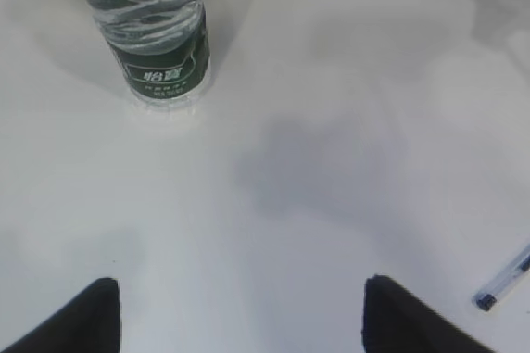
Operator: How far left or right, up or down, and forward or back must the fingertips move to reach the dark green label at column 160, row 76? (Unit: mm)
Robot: left by 48; up by 37; forward by 179
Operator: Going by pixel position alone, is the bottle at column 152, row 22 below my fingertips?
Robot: no
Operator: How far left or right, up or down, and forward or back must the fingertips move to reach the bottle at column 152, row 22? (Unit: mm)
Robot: left by 45; up by 68; forward by 145
